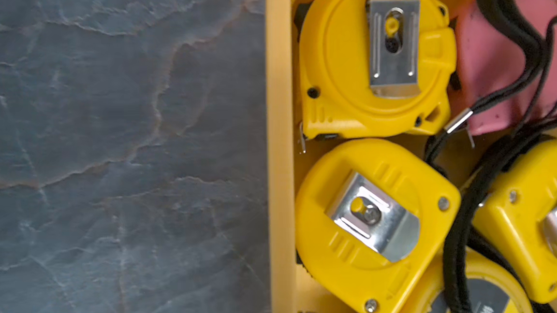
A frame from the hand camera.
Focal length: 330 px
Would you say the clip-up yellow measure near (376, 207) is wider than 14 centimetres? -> No.
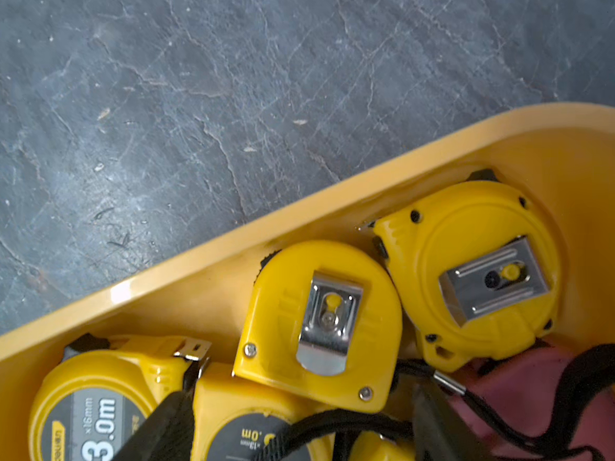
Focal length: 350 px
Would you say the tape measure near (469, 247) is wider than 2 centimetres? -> Yes.
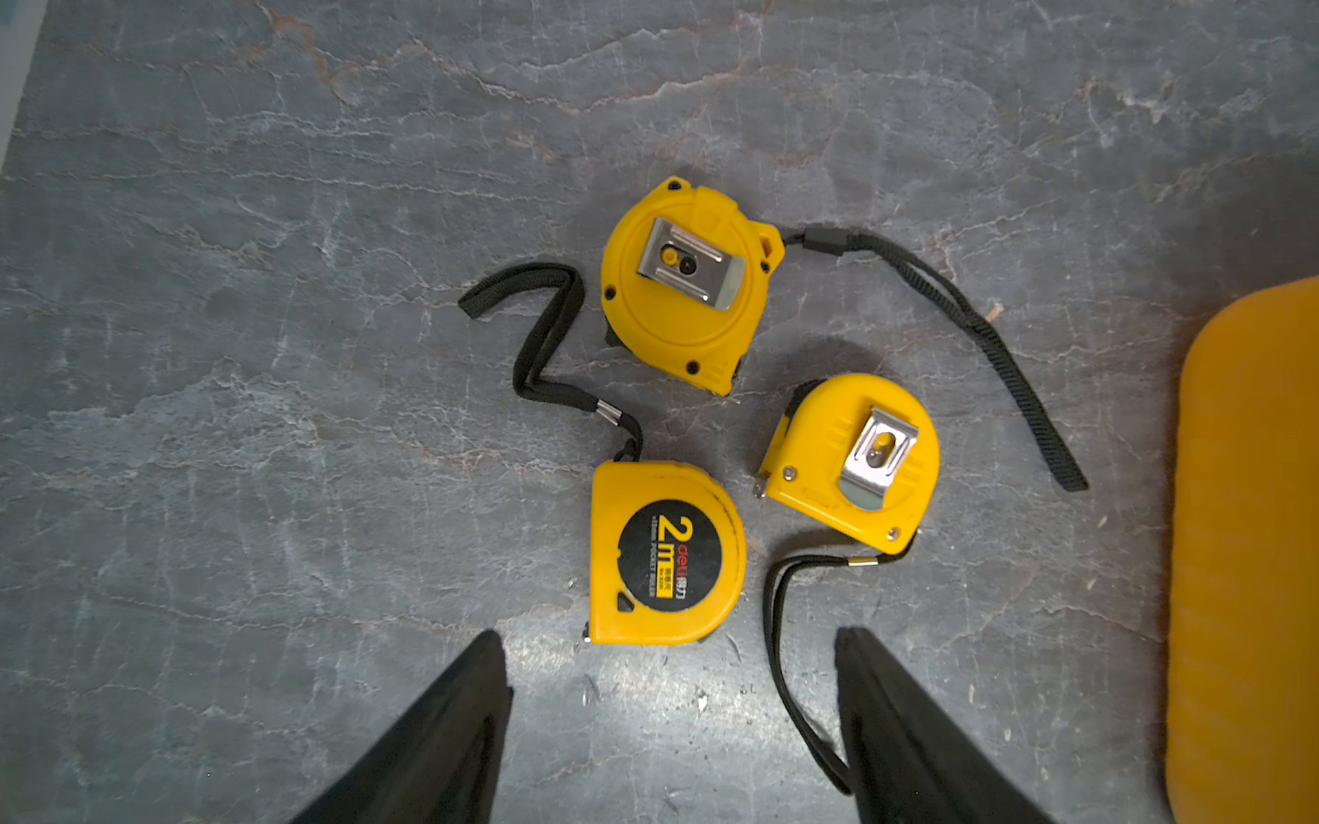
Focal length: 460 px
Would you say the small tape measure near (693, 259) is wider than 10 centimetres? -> No.
